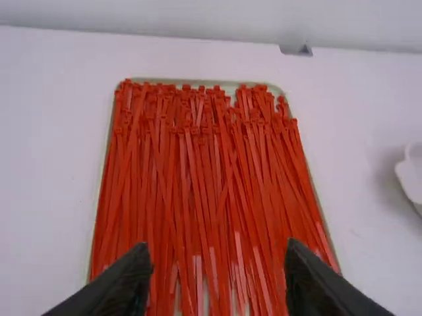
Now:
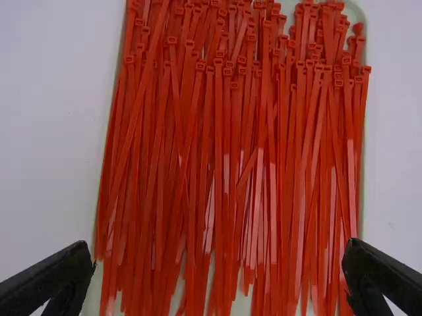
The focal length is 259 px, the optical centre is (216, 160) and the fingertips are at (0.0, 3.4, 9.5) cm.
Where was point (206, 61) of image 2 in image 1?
[176, 127]
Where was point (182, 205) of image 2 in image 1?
[171, 236]
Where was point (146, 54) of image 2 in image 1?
[130, 127]
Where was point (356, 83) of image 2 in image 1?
[290, 129]
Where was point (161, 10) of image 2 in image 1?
[140, 99]
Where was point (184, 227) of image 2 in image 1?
[174, 257]
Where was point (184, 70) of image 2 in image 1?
[161, 134]
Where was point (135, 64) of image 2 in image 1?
[122, 134]
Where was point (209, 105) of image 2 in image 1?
[183, 157]
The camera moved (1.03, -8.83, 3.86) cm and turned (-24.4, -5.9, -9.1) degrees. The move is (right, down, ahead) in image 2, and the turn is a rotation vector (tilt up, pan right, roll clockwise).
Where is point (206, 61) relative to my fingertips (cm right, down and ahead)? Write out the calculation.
Same point in image 1: (176, 127)
Lens distortion: small
Without the rotation = (176, 127) rotated by (24.4, 5.9, 9.1) degrees = (215, -3)
Shift in y = -3 - 61 = -64 px
Pixels from centre = -3 - 160 = -163 px
Depth = (focal length * move down - pixels from centre * move ahead) / shift = (259 * (-8.83) - (-163) * 3.86) / (-64) = (-2286.97 - (-629.18)) / (-64) = -1657.79 / (-64) = 25.9 cm
Right of the camera = (x - centre x) * depth / focal length = (206 - 216) * 25.9 / 259 = -1.0 cm
Down from the camera = (y - centre y) * depth / focal length = (61 - 160) * 25.9 / 259 = -9.9 cm
Offset = (right, down, depth) - fingertips = (-1.0, -9.9, 25.9) - (0.0, 3.4, 9.5) = (-1.0, -13.3, 16.4) cm
Would the fingertips close on that exact spot? no
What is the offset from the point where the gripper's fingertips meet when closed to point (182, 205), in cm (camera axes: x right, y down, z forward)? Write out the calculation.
Same point in image 1: (171, 236)
Lens distortion: small
Without the rotation = (171, 236) rotated by (24.4, 5.9, 9.1) degrees = (197, 118)
Shift in y = 118 - 205 = -87 px
Pixels from centre = 118 - 160 = -42 px
Depth = (focal length * move down - pixels from centre * move ahead) / shift = (259 * (-8.83) - (-42) * 3.86) / (-87) = (-2286.97 - (-162.12)) / (-87) = -2124.85 / (-87) = 24.4 cm
Right of the camera = (x - centre x) * depth / focal length = (182 - 216) * 24.4 / 259 = -3.2 cm
Down from the camera = (y - centre y) * depth / focal length = (205 - 160) * 24.4 / 259 = 4.2 cm
Offset = (right, down, depth) - fingertips = (-3.2, 4.2, 24.4) - (0.0, 3.4, 9.5) = (-3.2, 0.8, 14.9) cm
Would the fingertips close on that exact spot? no
